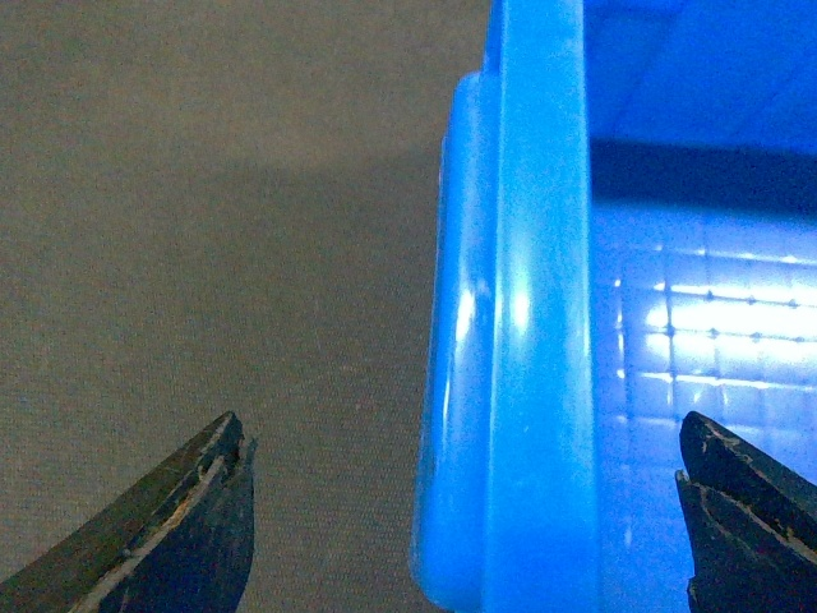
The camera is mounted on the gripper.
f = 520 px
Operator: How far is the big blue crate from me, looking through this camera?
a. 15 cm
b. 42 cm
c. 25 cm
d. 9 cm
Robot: c
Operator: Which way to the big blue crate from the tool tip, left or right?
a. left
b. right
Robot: b
